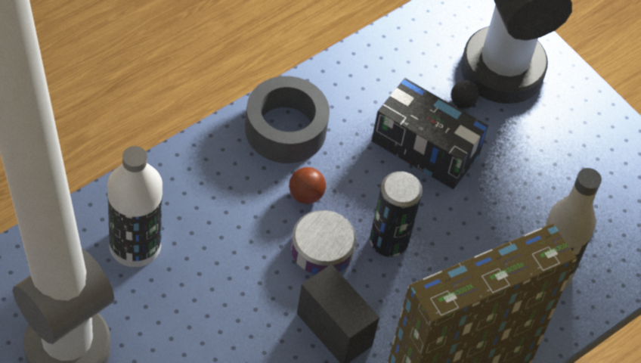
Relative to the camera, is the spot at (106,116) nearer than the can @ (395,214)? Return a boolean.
false
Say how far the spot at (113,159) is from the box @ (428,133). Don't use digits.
three feet
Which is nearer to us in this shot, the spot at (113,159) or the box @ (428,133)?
the box @ (428,133)
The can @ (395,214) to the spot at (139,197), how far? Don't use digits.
one foot
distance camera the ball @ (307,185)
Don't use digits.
seven feet
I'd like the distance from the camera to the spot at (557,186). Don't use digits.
seven feet
